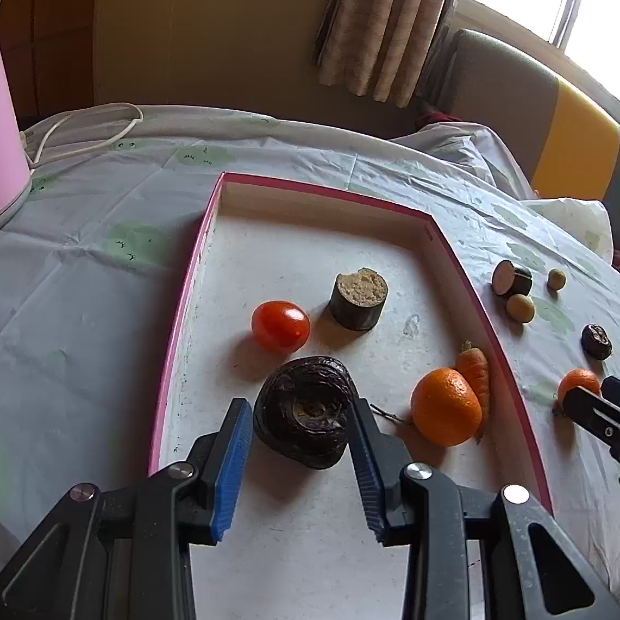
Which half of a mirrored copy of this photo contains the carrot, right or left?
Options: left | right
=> left
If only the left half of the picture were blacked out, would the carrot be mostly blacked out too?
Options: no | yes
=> no
